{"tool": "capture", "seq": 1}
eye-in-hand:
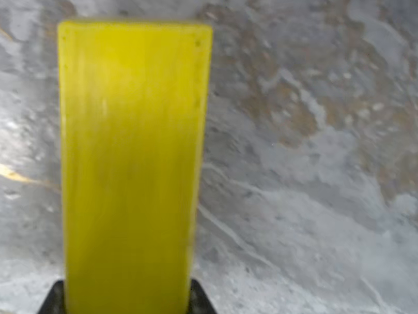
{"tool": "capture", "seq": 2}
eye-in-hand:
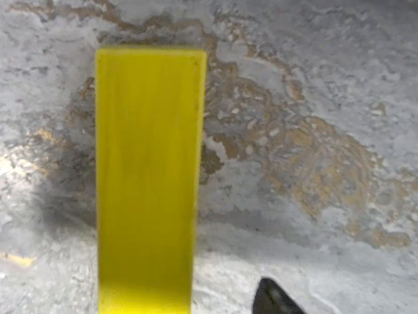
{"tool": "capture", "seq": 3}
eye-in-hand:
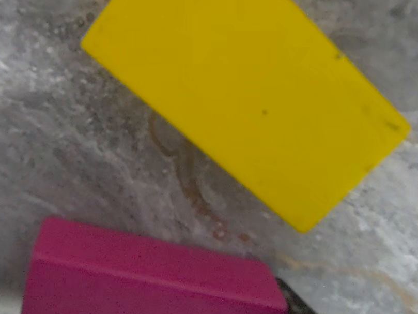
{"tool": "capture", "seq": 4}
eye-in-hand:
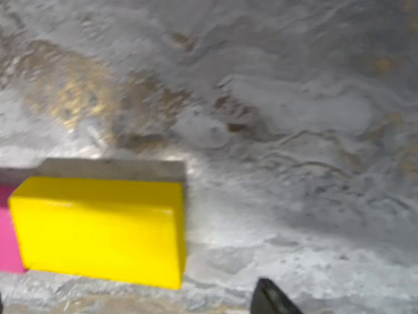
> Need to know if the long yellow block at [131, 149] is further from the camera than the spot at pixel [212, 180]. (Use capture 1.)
no
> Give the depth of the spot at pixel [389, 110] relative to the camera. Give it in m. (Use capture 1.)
about 0.120 m
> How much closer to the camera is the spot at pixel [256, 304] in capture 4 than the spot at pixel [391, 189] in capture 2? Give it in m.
0.029 m
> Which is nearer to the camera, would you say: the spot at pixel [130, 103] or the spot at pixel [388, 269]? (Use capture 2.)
the spot at pixel [130, 103]
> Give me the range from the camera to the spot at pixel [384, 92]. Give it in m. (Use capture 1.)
about 0.117 m
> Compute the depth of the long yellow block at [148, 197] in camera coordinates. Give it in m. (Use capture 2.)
about 0.094 m
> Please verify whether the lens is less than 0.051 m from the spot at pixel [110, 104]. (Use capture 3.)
no
